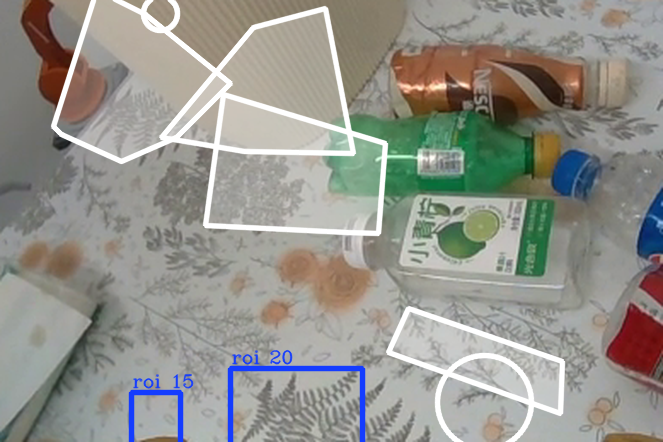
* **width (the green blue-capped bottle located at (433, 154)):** 5.2 centimeters
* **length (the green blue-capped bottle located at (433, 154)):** 16.1 centimeters
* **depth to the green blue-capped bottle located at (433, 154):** 44.1 centimeters
